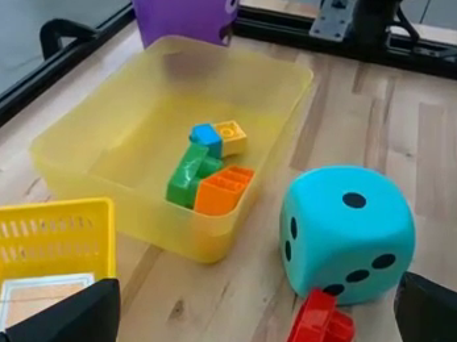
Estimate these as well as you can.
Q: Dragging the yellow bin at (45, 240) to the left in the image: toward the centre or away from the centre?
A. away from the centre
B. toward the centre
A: A.
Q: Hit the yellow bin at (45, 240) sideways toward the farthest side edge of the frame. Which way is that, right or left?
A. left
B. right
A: B.
